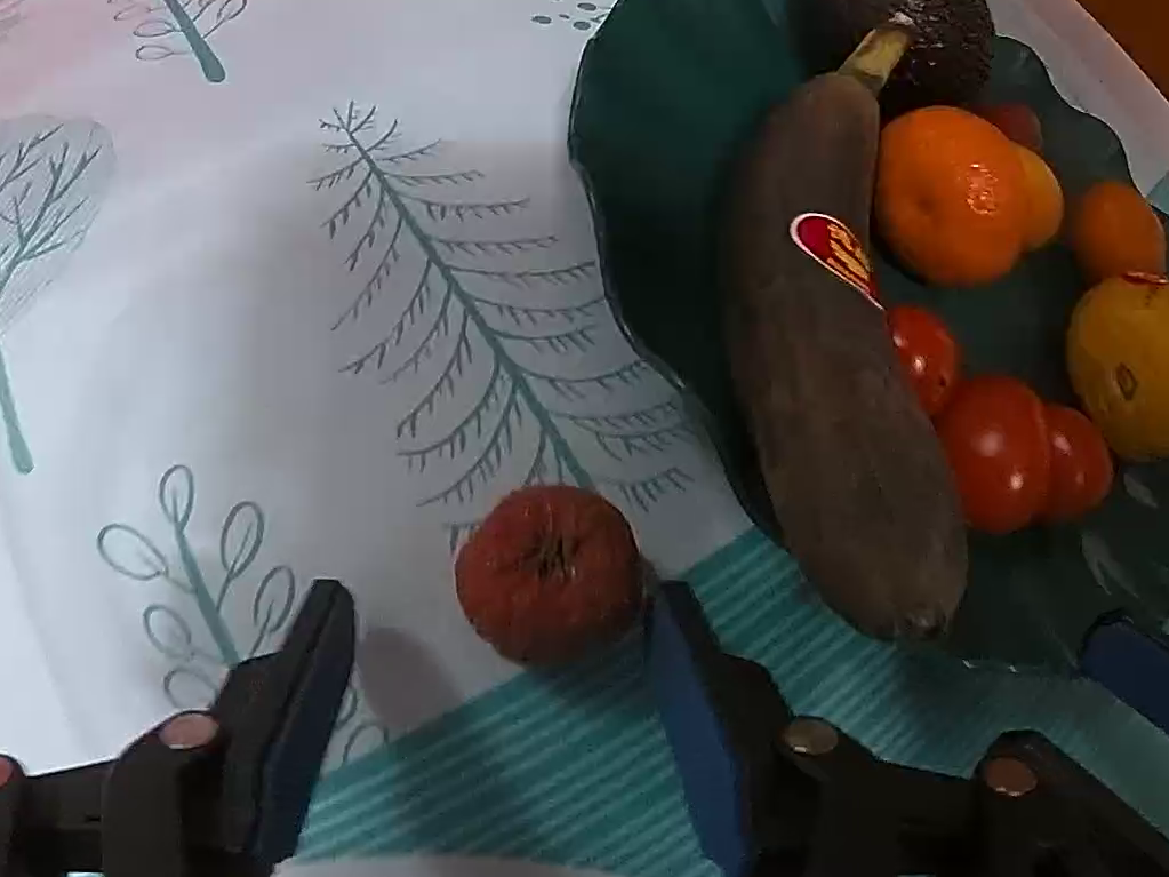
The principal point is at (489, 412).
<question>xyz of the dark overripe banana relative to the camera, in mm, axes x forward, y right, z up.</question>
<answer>[104, 54, 7]</answer>
